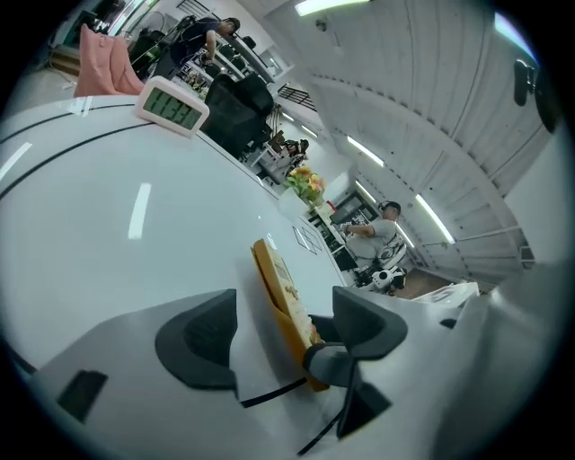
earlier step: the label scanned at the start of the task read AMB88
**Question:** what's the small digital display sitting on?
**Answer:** the white table

**Question:** Depth to the point at pixel (280, 301), please. Measure in cm.
**Answer:** About 10.2 cm

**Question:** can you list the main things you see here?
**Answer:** a white table, a yellow handheld device, a digital display, flowers, a black chair, a pink chair or cloth, two people and ceiling lights

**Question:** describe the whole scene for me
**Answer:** it's a tilted, wide-angle view of a workshop-like room with a white ceiling and long bright lights. a gripper is over a glossy white table, with a yellow handheld device between its dark fingers. two people and some equipment are in the background.

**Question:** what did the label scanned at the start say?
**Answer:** the label read AMB88.

